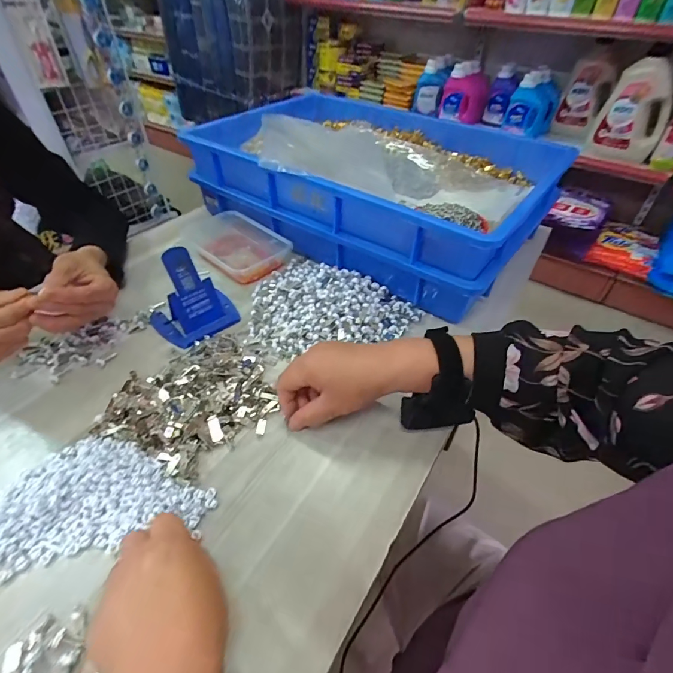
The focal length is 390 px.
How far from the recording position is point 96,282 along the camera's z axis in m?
0.445

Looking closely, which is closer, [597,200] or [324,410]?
[324,410]

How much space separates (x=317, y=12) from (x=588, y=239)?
1816 mm

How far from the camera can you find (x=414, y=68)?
1678 mm

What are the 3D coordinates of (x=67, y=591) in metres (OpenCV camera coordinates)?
(-0.205, 0.194, 0.294)

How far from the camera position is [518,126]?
1.362 meters

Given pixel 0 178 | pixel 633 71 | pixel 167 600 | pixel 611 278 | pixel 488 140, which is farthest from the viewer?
pixel 611 278

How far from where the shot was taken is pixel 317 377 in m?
0.369

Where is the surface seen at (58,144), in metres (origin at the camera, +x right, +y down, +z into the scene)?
(-1.024, -0.709, 1.423)

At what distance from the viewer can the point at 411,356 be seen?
0.356 metres

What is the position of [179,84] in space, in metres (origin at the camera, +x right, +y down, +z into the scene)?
(-0.891, -1.427, 2.192)

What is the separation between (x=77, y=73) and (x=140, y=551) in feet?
5.534

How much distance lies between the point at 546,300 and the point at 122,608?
1.730 meters

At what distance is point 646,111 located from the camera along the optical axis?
3.653 ft

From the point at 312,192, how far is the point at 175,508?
414 millimetres

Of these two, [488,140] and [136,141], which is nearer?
[488,140]

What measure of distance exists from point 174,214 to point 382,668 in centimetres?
196.2

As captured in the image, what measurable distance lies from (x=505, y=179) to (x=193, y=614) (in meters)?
0.710

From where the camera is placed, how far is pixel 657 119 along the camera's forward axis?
1130 mm

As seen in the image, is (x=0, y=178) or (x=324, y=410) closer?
(x=324, y=410)

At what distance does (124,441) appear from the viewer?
0.376m

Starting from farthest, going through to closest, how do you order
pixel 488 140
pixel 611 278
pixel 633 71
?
pixel 611 278, pixel 633 71, pixel 488 140

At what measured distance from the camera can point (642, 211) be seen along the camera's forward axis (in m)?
1.523
